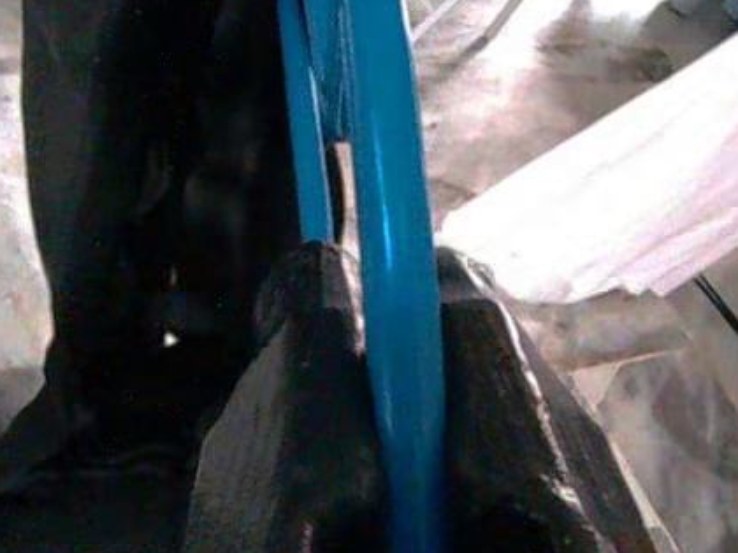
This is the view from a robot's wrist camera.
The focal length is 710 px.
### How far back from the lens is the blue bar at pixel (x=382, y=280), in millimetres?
About 63 mm

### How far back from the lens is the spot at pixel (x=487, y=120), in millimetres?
About 1164 mm

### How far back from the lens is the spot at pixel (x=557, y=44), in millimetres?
About 1321 mm

